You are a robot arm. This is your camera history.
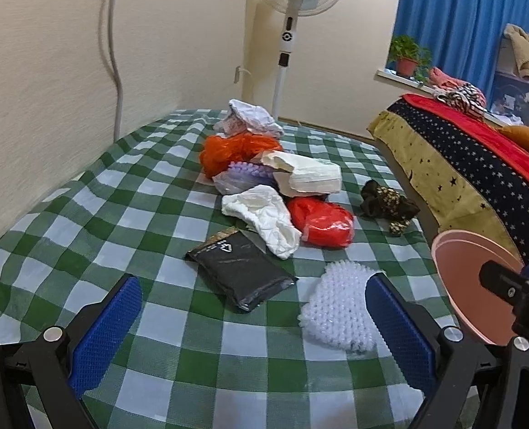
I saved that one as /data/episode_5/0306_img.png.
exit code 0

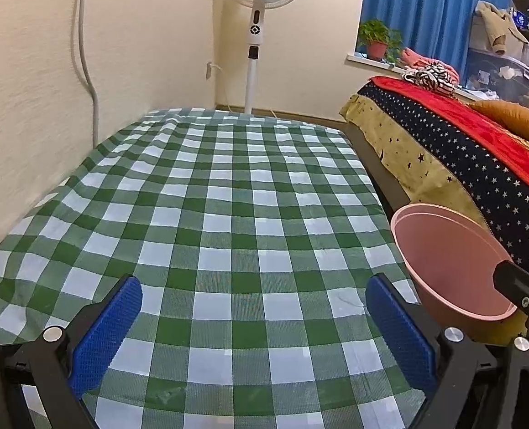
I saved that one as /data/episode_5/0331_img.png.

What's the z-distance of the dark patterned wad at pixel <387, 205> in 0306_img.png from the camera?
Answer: 33.9 centimetres.
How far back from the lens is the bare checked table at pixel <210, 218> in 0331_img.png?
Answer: 33.0 centimetres.
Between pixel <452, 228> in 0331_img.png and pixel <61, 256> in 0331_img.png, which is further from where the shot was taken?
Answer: Pixel <452, 228> in 0331_img.png.
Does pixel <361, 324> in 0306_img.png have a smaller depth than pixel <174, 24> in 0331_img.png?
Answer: Yes.
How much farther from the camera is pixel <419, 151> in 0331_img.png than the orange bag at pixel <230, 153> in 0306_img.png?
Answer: 34.1 centimetres.
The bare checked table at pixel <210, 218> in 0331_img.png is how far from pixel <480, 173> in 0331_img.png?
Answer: 50.3 centimetres.
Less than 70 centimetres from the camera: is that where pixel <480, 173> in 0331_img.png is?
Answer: Yes.
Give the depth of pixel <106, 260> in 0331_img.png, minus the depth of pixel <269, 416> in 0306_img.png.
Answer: 9.8 centimetres.
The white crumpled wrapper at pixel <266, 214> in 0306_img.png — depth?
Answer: 29.7 centimetres.
